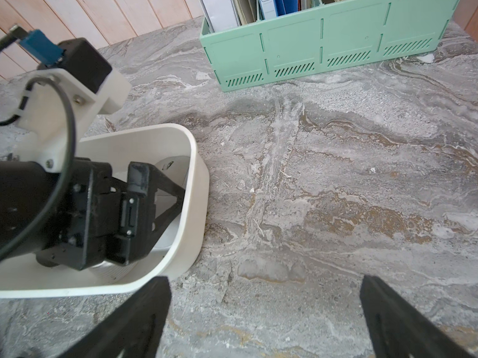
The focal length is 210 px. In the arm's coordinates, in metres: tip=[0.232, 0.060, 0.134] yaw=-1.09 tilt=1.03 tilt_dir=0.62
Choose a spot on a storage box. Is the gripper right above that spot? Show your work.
Storage box: pixel (391, 23)
Going straight down, the gripper lands at: (298, 296)
Error right in the image: about 0.148 m
Error up in the image: about 0.287 m
Image right, in the arm's axes = (cos(yaw), sin(yaw)) = (cos(-1.09), sin(-1.09)) = (0.462, -0.887)
Image up, in the arm's axes = (-sin(yaw), cos(yaw)) = (0.887, 0.462)
Move = error right * image right + error up * image up = 0.148 * (0.462, -0.887) + 0.287 * (0.887, 0.462) = (0.323, 0.001) m
New position = tip + move = (0.232, 0.060) + (0.323, 0.001) = (0.555, 0.061) m
Distance to move = sqrt(0.323^2 + 0.001^2) = 0.323 m
Lined up (within 0.02 m)? 0.323 >= 0.02, so no
